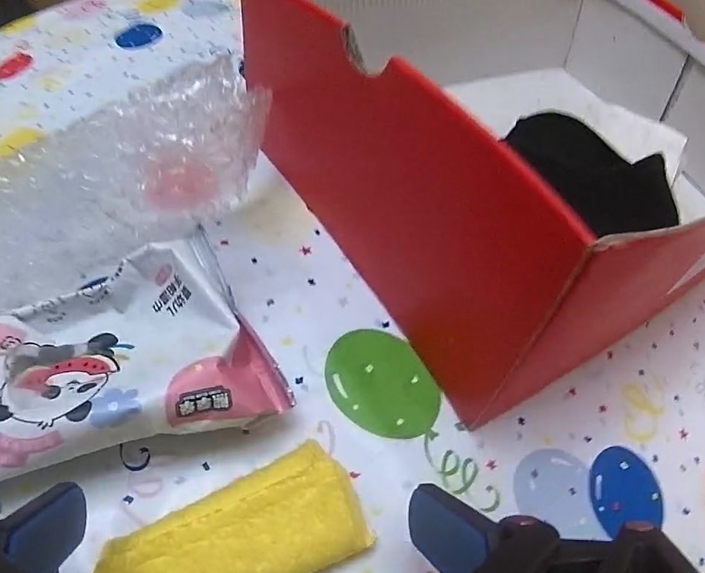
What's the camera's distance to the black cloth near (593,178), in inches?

Around 9.4 in.

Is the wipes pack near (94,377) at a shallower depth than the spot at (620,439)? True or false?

true

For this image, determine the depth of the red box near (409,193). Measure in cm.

18.9 cm, roughly.

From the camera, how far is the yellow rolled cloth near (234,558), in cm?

I'd estimate 15.0 cm.

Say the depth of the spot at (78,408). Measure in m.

It's about 0.153 m away.

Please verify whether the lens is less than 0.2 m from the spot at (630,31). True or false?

false

